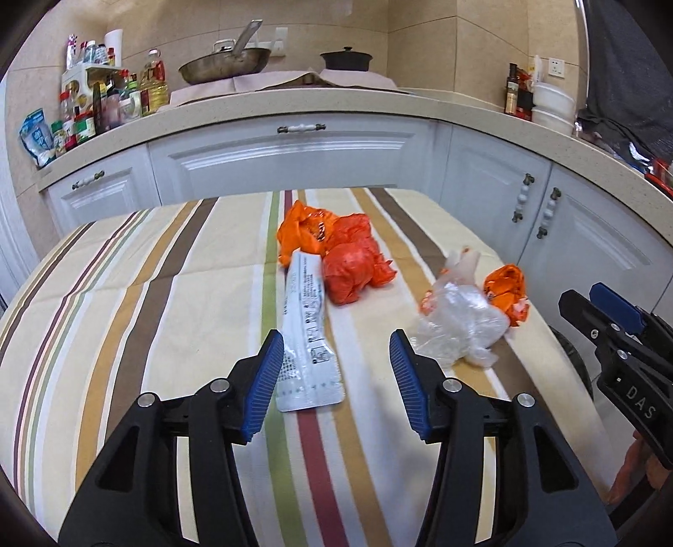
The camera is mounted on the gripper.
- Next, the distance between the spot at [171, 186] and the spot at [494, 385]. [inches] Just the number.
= 28.5
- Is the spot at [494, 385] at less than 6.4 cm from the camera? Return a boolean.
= false
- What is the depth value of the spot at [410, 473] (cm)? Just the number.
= 10.6
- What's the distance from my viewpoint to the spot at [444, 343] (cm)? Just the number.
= 15.5
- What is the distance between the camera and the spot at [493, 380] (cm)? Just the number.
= 14.9
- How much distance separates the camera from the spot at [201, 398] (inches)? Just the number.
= 2.6
